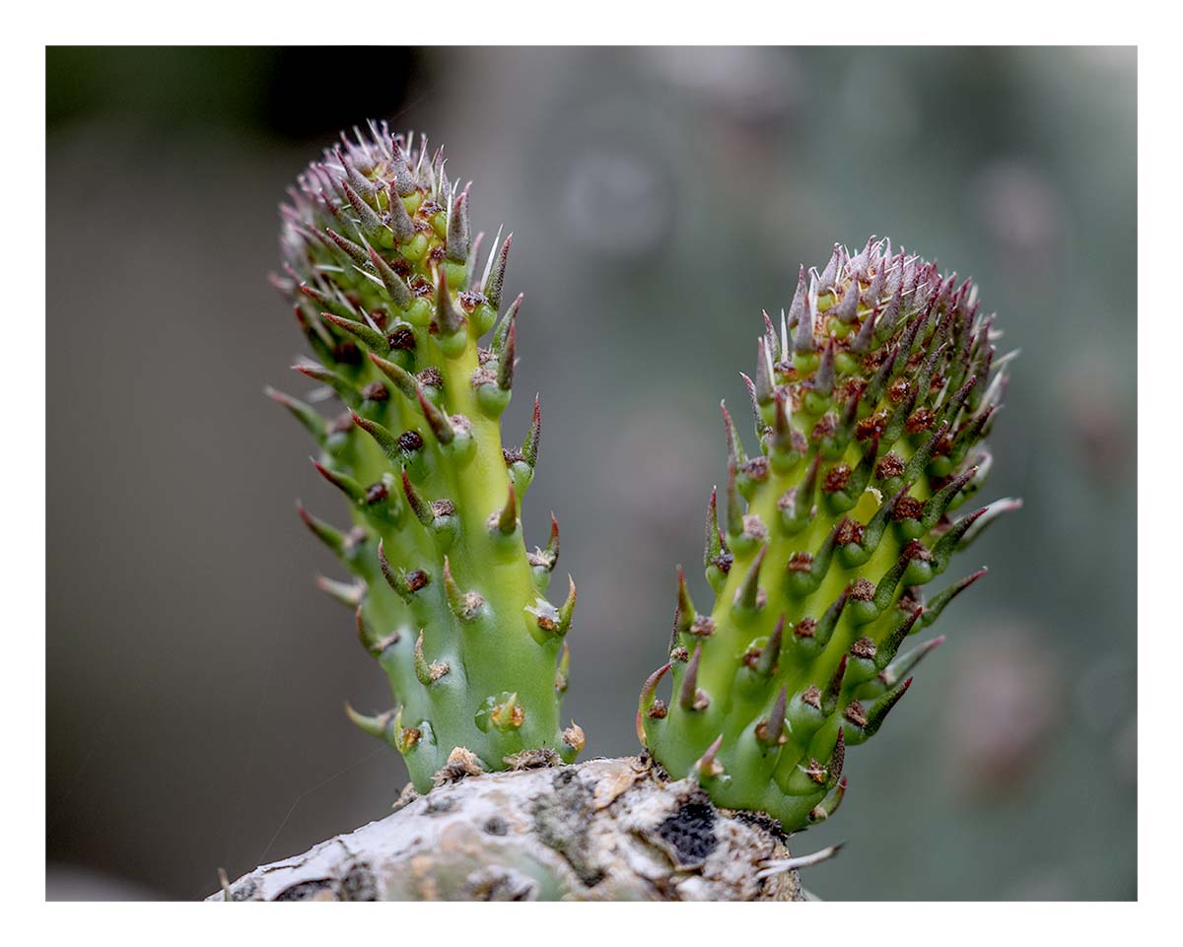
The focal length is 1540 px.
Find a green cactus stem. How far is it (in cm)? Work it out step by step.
Location: (425, 459)
Edge pixels: (359, 132), (486, 767)
Size in pixels = √((486 - 359)² + (767 - 132)²) = 648 px
Actual size ≈ 5.0 cm
Depth = focal length × actual size / size in pixels = 1540 × 5.0 / 648 = 11.9 cm
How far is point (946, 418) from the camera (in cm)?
11.3
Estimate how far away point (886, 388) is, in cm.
11.3
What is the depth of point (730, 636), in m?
0.113
